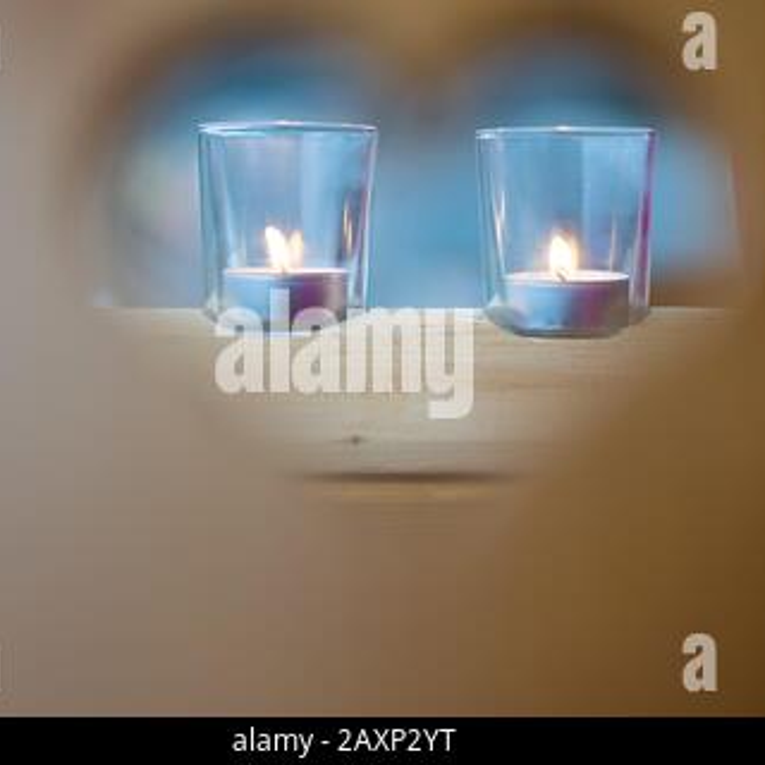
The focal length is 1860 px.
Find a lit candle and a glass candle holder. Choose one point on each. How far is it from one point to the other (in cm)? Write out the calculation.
Lit candle: pixel (285, 280), depth ≈ 56.7 cm
Glass candle holder: pixel (565, 228), depth ≈ 59.7 cm
Difference in the image plane ≈ 9.1 cm
Depth difference = 59.7 - 56.7 = 3.0 cm
Distance = sqrt(difference in the image plane^2 + depth difference^2) = sqrt(9.1^2 + 3.0^2) = 9.6 cm
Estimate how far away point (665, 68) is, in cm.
61.2
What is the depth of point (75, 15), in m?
0.610
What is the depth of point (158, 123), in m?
0.622
